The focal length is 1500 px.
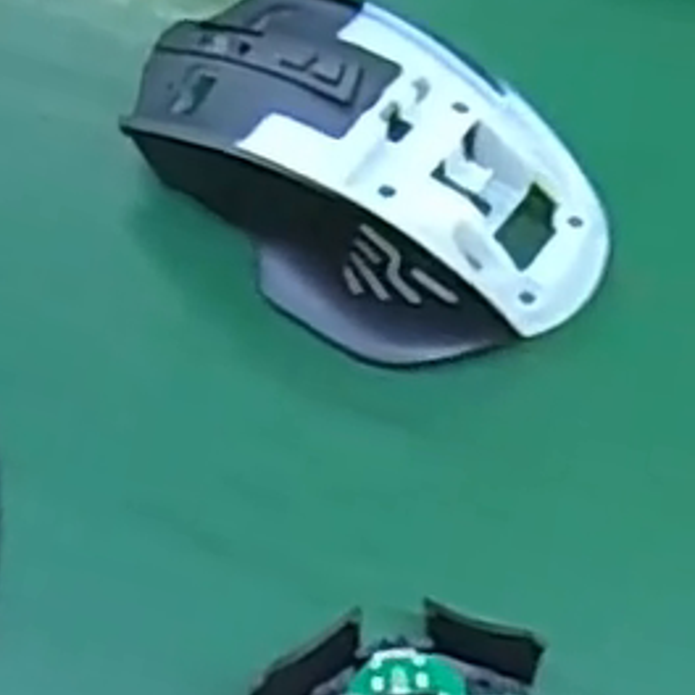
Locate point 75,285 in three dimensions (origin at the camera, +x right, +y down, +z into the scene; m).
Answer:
(-0.064, -0.015, 0.351)

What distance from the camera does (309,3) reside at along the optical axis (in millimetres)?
359

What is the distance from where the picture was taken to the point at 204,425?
33.2cm

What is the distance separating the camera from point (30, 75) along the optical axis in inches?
15.06

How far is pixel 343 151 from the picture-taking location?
0.328 metres

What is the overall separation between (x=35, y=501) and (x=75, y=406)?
0.078 feet

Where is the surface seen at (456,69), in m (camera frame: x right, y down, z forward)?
(0.025, -0.064, 0.344)

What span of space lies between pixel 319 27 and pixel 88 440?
11.0cm

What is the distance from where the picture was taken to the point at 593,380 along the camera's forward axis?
0.337m

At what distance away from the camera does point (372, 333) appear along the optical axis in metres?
0.341

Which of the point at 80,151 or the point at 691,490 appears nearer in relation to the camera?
the point at 691,490

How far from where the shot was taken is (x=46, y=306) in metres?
0.346

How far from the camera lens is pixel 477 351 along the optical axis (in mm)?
339

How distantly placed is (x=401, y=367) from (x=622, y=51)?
0.373 ft

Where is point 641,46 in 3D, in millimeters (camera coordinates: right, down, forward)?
(76, -79, 394)

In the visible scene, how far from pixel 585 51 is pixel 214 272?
0.117 m

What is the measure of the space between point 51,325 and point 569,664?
0.450ft

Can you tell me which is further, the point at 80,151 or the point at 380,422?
the point at 80,151

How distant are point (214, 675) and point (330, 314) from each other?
8.6cm

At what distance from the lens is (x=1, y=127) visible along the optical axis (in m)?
0.374
